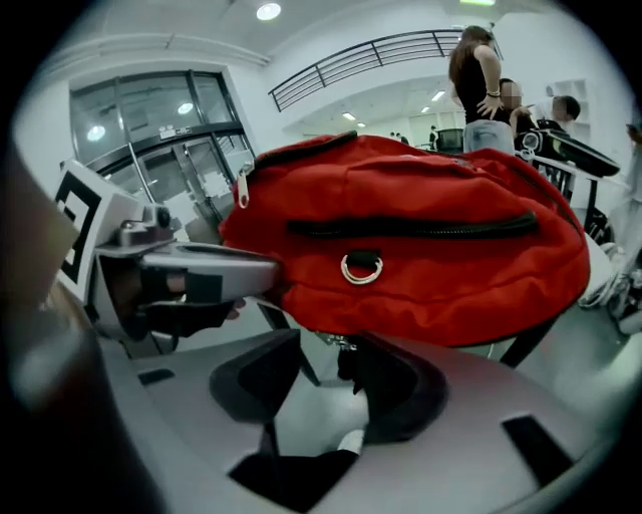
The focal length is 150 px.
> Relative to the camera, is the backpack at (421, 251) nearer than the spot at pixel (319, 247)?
yes
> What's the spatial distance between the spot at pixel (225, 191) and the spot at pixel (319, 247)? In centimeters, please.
approx 356.9 centimeters
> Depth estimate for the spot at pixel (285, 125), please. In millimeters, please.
Maybe 3509 millimeters.
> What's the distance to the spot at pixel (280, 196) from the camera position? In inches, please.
About 4.8 inches.
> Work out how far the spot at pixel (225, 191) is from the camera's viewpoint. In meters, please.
Approximately 2.689 meters.
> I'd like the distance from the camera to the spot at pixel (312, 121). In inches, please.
Roughly 146.4 inches.
